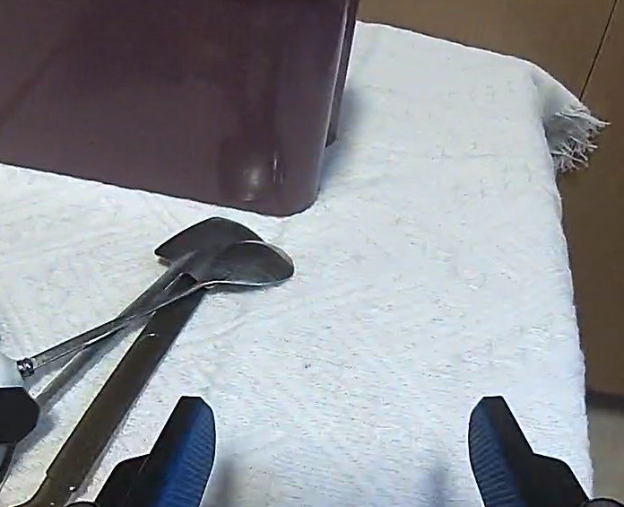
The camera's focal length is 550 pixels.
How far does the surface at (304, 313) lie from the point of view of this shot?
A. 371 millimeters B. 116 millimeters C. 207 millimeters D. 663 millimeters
C. 207 millimeters

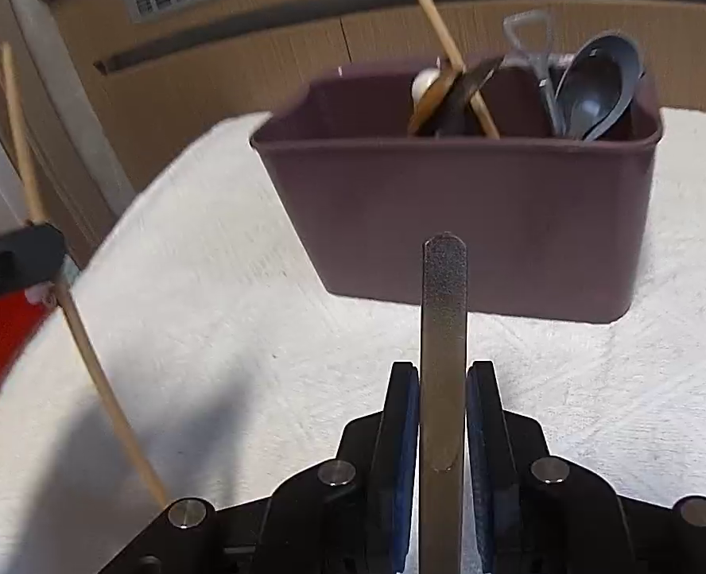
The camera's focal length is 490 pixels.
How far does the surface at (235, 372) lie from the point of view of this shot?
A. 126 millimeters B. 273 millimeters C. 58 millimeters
B. 273 millimeters

